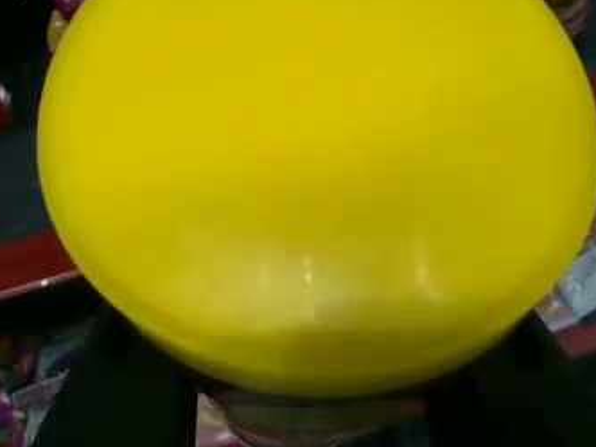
At what distance from the camera does the surface at column 9, row 406 appear? Answer: Around 77.2cm
Find the distance between the surface at column 33, row 219 and the camera. Answer: Around 44.1cm
Estimate the camera's range to the surface at column 43, row 234. Answer: Around 42.9cm
So how far away from us is the surface at column 17, row 162 in this picture? Answer: Around 49.4cm
How long would a straight line from the surface at column 49, row 334 to the surface at column 43, row 234 be? Answer: Around 49.4cm
What's the 3D distance the surface at column 9, row 406 to the surface at column 17, row 162? Answer: Around 43.3cm
what depth is the surface at column 49, row 334 at Answer: Around 86.0cm
